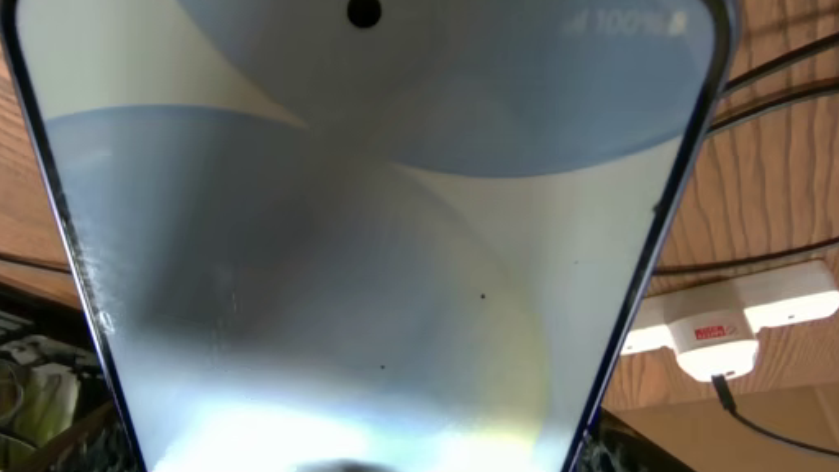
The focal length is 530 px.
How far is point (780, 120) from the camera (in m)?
0.235
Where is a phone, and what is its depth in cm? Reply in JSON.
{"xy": [367, 140], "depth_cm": 6.1}
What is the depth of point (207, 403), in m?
0.082
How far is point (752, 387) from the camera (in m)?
0.639
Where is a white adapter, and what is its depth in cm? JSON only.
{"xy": [707, 320], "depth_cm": 36.1}
